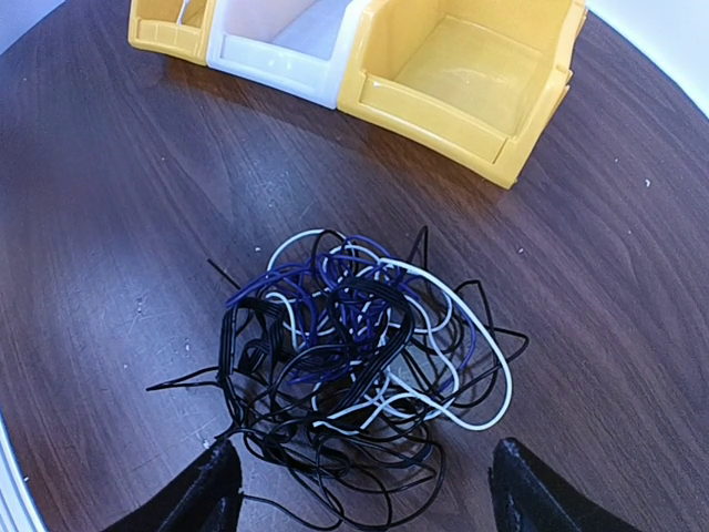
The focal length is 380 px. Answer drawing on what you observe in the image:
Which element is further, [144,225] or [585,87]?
[585,87]

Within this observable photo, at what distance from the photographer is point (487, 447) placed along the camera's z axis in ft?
0.603

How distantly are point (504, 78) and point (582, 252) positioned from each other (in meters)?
0.150

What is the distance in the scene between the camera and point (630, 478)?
0.550 feet

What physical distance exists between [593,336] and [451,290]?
9.7 centimetres

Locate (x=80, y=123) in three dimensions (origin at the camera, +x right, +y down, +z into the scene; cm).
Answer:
(-27.4, -13.7, 28.0)

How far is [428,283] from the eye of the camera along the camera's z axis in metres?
0.215

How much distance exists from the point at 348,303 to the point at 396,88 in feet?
0.433

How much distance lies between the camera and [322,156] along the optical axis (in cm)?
24.6

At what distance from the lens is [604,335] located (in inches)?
7.80

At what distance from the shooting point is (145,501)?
0.179 m

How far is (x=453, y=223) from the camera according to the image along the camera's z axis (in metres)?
0.226

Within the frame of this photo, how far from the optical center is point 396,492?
17.9cm

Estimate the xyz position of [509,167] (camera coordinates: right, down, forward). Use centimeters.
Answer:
(8.4, -5.4, 19.6)

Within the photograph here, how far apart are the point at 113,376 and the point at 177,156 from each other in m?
0.165

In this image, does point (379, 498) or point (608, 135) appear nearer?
point (379, 498)

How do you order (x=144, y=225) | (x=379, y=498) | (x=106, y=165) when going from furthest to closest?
(x=106, y=165) → (x=144, y=225) → (x=379, y=498)

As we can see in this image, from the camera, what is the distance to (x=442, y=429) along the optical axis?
0.189m

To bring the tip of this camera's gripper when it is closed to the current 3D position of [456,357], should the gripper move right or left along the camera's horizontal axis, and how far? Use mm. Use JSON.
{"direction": "right", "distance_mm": 52}

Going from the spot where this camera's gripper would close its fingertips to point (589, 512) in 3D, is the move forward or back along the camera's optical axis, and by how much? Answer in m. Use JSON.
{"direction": "back", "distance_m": 0.041}

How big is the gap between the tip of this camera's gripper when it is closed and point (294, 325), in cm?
9.0

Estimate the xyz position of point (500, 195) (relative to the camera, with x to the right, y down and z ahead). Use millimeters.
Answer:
(91, -44, 230)

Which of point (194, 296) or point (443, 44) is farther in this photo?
point (443, 44)

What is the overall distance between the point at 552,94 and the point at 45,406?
390 millimetres

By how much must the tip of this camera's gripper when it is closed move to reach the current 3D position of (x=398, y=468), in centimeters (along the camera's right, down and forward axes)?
(1.9, 5.7, 9.1)

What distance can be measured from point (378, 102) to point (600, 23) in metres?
0.311

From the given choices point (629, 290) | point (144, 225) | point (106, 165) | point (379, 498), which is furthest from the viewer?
point (106, 165)
